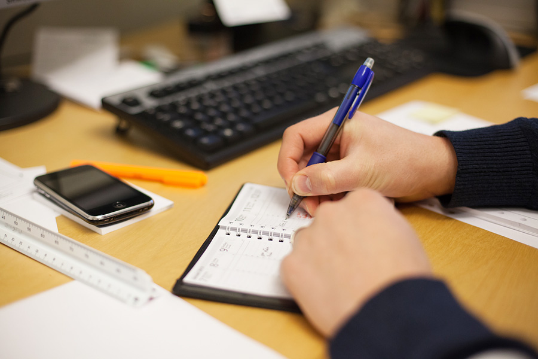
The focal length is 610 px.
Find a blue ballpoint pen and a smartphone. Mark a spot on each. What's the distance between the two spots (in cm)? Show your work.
Blue ballpoint pen: at (339, 119), depth ≈ 52.6 cm
Smartphone: at (93, 195), depth ≈ 51.4 cm
Gap across the image ≈ 21.8 cm
Depth gap = 52.6 - 51.4 = 1.2 cm
Distance = sqrt(gap across the image^2 + depth gap^2) = sqrt(21.8^2 + 1.2^2) = 21.8 cm
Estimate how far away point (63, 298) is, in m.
0.431
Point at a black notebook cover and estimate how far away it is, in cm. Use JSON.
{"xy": [227, 294], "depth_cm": 42.9}
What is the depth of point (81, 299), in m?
0.431
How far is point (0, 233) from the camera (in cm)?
48.6
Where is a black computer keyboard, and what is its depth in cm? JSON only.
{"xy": [260, 93], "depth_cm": 68.3}
